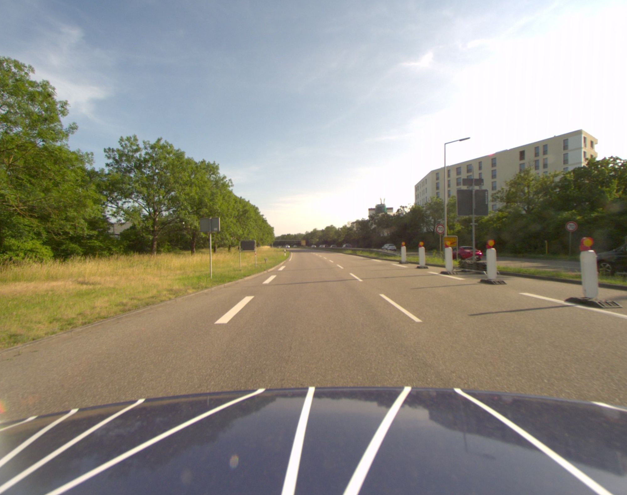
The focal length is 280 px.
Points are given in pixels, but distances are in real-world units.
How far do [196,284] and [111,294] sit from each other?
2810 millimetres

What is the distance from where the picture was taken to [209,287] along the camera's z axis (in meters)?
10.7

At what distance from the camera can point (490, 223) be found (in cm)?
3741

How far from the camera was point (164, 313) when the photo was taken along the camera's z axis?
744 centimetres

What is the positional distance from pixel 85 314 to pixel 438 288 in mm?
10161

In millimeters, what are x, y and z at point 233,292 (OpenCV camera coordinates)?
(-2903, 1652, 10335)

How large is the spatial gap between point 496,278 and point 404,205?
171 ft

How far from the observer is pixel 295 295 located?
368 inches

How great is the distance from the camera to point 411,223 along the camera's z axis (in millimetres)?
53007

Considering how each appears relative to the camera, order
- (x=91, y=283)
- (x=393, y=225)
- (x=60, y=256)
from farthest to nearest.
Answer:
1. (x=393, y=225)
2. (x=60, y=256)
3. (x=91, y=283)

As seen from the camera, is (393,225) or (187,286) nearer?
(187,286)

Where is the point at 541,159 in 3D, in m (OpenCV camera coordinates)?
(49.00, -18.76, 61.02)

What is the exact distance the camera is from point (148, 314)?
23.2ft

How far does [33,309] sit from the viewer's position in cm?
743

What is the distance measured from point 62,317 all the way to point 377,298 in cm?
794

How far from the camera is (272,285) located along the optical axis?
11.9 m

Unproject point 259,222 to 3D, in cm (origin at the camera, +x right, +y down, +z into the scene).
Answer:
(-1121, -515, 5852)

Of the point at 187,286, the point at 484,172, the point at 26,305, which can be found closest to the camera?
the point at 26,305

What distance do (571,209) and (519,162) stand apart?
47.2 meters

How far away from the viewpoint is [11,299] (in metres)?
8.48

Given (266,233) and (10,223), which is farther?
(266,233)

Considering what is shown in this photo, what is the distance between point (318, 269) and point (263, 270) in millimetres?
3621

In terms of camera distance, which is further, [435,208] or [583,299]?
[435,208]
